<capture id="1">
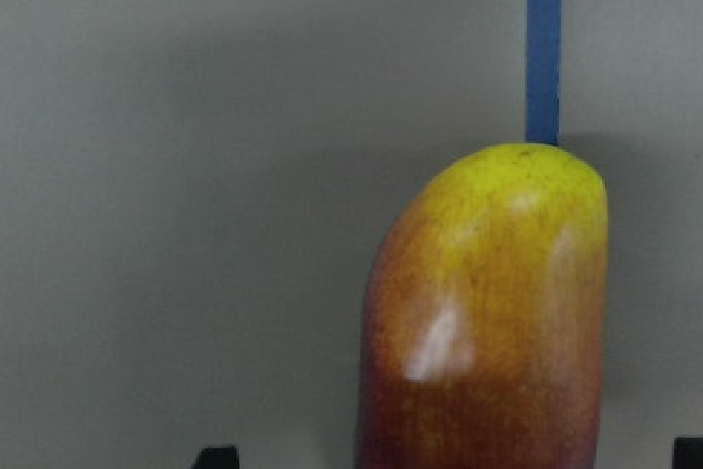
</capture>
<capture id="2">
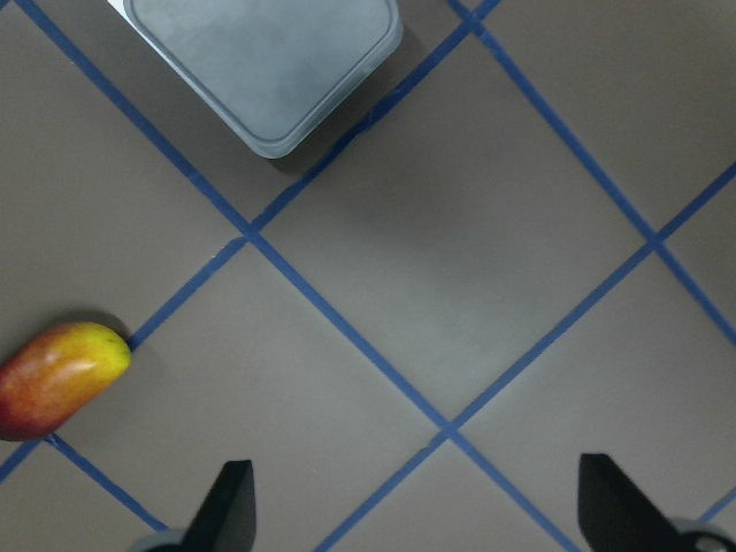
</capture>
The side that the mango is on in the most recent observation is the left.
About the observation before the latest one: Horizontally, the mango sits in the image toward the right.
